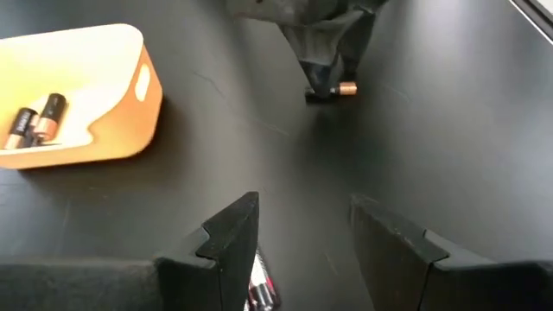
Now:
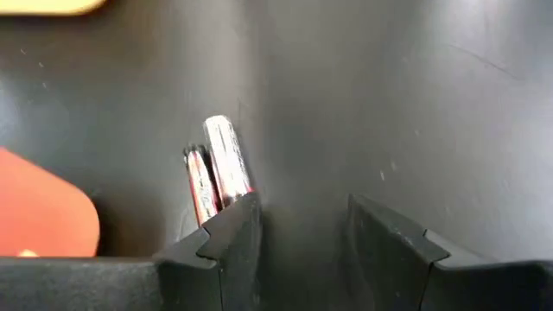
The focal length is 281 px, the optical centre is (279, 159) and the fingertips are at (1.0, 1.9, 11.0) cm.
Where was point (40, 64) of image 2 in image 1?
[104, 196]
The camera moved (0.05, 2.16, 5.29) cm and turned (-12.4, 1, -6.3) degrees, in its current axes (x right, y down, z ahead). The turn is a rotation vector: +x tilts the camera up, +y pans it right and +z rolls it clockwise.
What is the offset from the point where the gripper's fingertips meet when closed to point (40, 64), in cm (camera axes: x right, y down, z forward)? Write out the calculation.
Same point in image 1: (104, 196)
Lens distortion: small
Corrected for the turn = (104, 196) rotated by (12.4, -1, 6.3) degrees = (97, 115)
Disparity in x = 97 - 40 = 57 px
Pixels from centre = 97 - 279 = -182 px
Depth = (focal length * move right - pixels from centre * move ahead) / disparity = (281 * 0.05 - (-182) * 5.29) / 57 = (14.05 - (-962.78)) / 57 = 976.83 / 57 = 17.1 cm
Right of the camera: about -14.8 cm
Down from the camera: about -5.9 cm
From the fingertips = (right, down, depth) - fingertips = (-14.8, -5.9, 17.1) - (1.0, 1.9, 11.0) = (-15.8, -7.8, 6.1) cm
Would the fingertips close on that exact spot? no
